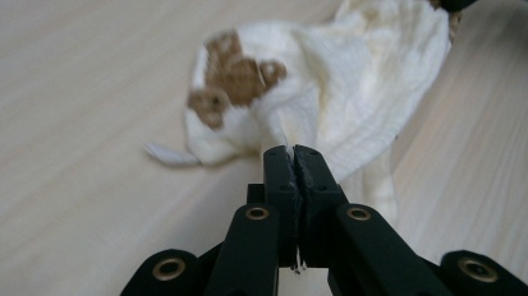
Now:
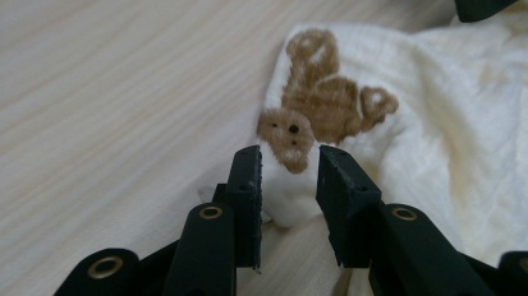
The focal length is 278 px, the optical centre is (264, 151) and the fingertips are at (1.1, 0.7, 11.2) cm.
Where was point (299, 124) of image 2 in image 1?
[219, 96]
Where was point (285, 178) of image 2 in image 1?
[208, 134]
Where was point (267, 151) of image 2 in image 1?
[196, 118]
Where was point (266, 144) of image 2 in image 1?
[194, 114]
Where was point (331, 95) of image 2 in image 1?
[241, 72]
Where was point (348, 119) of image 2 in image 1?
[255, 87]
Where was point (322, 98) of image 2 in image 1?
[235, 75]
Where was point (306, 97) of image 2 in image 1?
[222, 76]
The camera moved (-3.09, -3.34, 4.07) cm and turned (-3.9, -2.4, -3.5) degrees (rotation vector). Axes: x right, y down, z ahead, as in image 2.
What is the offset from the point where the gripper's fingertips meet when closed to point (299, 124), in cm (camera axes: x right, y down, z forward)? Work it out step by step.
In image 1: (219, 96)
Lens distortion: small
Without the rotation = (219, 96) rotated by (3.9, 2.4, 3.5) degrees = (234, 74)
Shift in x = 234 - 299 = -65 px
Pixels from centre = 234 - 264 = -30 px
Depth = (focal length × move right - pixels from centre × move ahead) / shift = (278 × (-3.09) - (-30) × 4.07) / (-65) = (-859.02 - (-122.1)) / (-65) = -736.92 / (-65) = 11.3 cm
Right of the camera = (x - centre x) × depth / focal length = (299 - 264) × 11.3 / 278 = 1.4 cm
Down from the camera = (y - centre y) × depth / focal length = (124 - 151) × 11.3 / 278 = -1.1 cm
Offset = (right, down, depth) - fingertips = (1.4, -1.1, 11.3) - (1.1, 0.7, 11.2) = (0.3, -1.8, 0.1) cm
Would closing now pinch that exact spot? maybe
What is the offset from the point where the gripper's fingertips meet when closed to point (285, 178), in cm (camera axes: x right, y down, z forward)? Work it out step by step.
In image 1: (208, 134)
Lens distortion: small
Without the rotation = (208, 134) rotated by (3.9, 2.4, 3.5) degrees = (221, 112)
Shift in y = 112 - 178 = -66 px
Pixels from centre = 112 - 151 = -39 px
Depth = (focal length × move down - pixels from centre × move ahead) / shift = (278 × (-3.34) - (-39) × 4.07) / (-66) = (-928.52 - (-158.73)) / (-66) = -769.79 / (-66) = 11.7 cm
Right of the camera = (x - centre x) × depth / focal length = (285 - 264) × 11.7 / 278 = 0.9 cm
Down from the camera = (y - centre y) × depth / focal length = (178 - 151) × 11.7 / 278 = 1.1 cm
Offset = (right, down, depth) - fingertips = (0.9, 1.1, 11.7) - (1.1, 0.7, 11.2) = (-0.2, 0.4, 0.5) cm
Would closing now pinch that exact spot? yes
